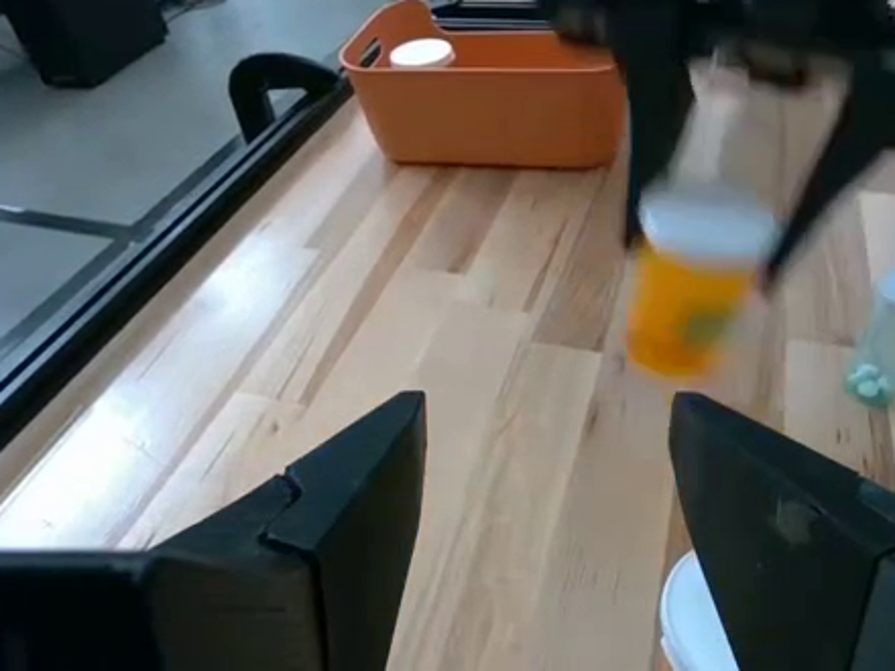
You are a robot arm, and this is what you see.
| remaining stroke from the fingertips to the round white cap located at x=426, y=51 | 16 inches. |
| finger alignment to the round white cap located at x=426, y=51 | Left by 3 inches and up by 3 inches. |
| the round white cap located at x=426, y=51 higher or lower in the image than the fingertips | Higher. |
